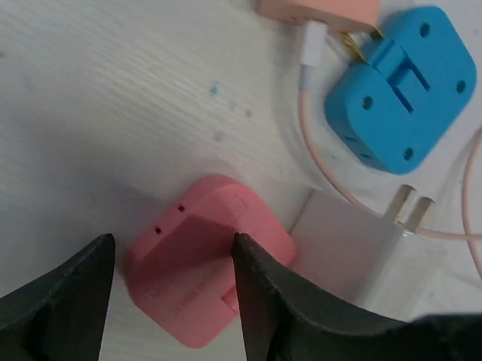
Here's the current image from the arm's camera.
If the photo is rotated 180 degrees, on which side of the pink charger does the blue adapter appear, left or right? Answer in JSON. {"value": "left"}
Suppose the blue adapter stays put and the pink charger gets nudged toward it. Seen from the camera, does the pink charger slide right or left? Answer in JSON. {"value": "right"}
